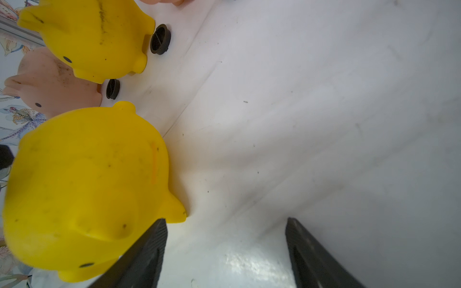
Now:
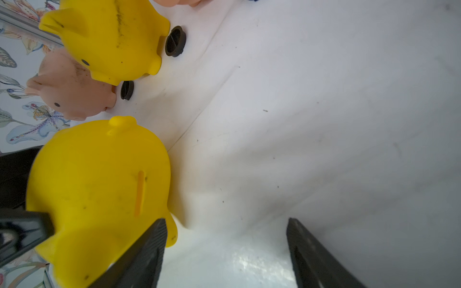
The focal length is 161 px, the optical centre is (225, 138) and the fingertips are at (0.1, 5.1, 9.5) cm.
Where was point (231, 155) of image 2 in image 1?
[215, 145]
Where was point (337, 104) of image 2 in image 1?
[308, 92]
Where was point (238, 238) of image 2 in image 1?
[223, 224]
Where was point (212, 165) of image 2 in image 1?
[198, 156]
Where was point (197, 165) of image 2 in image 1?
[185, 157]
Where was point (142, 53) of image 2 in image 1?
[127, 50]
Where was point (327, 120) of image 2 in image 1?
[299, 108]
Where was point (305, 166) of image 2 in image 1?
[281, 151]
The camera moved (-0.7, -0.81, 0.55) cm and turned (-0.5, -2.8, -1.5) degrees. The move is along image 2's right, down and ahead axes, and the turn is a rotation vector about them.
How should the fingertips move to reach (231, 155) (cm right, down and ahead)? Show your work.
In image 1: (215, 145)
Lens distortion: small, but non-square pixels can throw off triangulation
Depth by eye ≈ 13.6 cm
Right of the camera = (x - centre x) * depth / focal length = (231 - 225) * 13.6 / 161 = 0.5 cm
Down from the camera = (y - centre y) * depth / focal length = (155 - 138) * 13.6 / 161 = 1.4 cm
Offset = (right, down, depth) - fingertips = (0.5, 1.4, 13.6) - (0.1, 5.1, 9.5) = (0.4, -3.7, 4.1) cm
Is that point where the fingertips would close? no
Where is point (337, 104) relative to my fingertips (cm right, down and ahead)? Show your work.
In image 1: (308, 92)
Lens distortion: small
With the camera's turn undone = (308, 92) rotated by (0.5, 2.8, 1.5) degrees = (320, 92)
Parallax in x = 320 - 337 = -17 px
Pixels from centre = 320 - 225 = 95 px
Depth = (focal length * move right - pixels from centre * move ahead) / parallax = (161 * (-0.7) - 95 * 0.55) / (-17) = (-112.7 - 52.25) / (-17) = -164.95 / (-17) = 9.7 cm
Right of the camera ≈ 6.8 cm
Down from the camera ≈ -1.9 cm
Offset = (right, down, depth) - fingertips = (6.8, -1.9, 9.7) - (0.1, 5.1, 9.5) = (6.7, -7.0, 0.2) cm
Is that point where the fingertips would close? no
